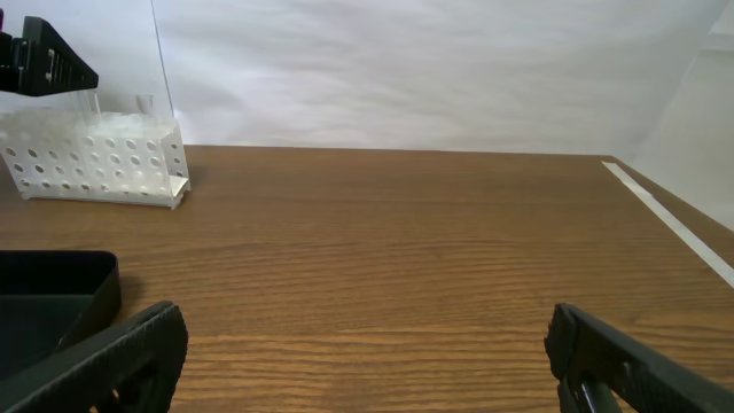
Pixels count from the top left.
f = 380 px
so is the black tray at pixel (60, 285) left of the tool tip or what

yes

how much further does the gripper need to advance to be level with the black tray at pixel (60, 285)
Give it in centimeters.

13.9

